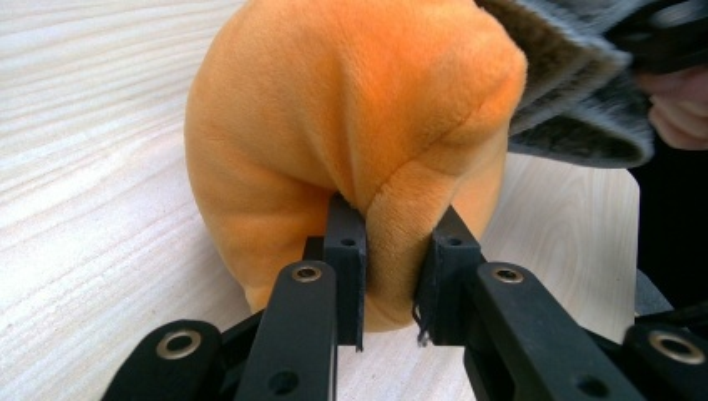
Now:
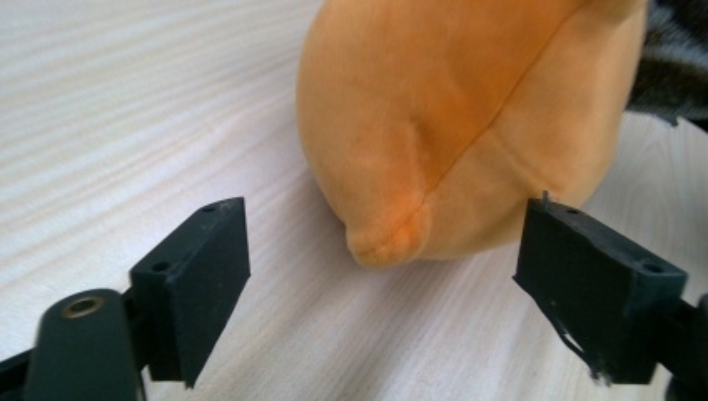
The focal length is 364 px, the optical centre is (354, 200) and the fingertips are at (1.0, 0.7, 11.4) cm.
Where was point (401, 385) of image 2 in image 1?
out of view
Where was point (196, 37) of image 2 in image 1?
[108, 49]
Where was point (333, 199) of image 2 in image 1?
[222, 250]
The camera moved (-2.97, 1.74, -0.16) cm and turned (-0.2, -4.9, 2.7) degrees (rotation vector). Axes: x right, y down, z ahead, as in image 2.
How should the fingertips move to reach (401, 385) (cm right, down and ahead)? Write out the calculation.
Match in image 1: out of view, so can't triangulate
Estimated depth ≈ 12.6 cm
Right of the camera = (x - centre x) · depth / focal length = (401 - 354) · 12.6 / 364 = 1.6 cm
Down from the camera = (y - centre y) · depth / focal length = (385 - 200) · 12.6 / 364 = 6.4 cm
Offset = (right, down, depth) - fingertips = (1.6, 6.4, 12.6) - (1.0, 0.7, 11.4) = (0.6, 5.7, 1.2) cm
Between the fingers? no
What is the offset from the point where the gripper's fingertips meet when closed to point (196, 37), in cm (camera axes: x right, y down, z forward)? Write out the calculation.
Match in image 1: (108, 49)
Lens distortion: small
Without the rotation = (108, 49) rotated by (0.2, 4.9, -2.7) degrees = (144, 66)
Parallax in x = 144 - 196 = -52 px
Pixels from centre = 144 - 354 = -210 px
Depth = (focal length · move right - pixels from centre · move ahead) / parallax = (364 · (-2.97) - (-210) · (-0.16)) / (-52) = (-1081.08 - 33.6) / (-52) = -1114.68 / (-52) = 21.4 cm
Right of the camera = (x - centre x) · depth / focal length = (196 - 354) · 21.4 / 364 = -9.3 cm
Down from the camera = (y - centre y) · depth / focal length = (37 - 200) · 21.4 / 364 = -9.6 cm
Offset = (right, down, depth) - fingertips = (-9.3, -9.6, 21.4) - (1.0, 0.7, 11.4) = (-10.3, -10.3, 10.0) cm
Between the fingers? no
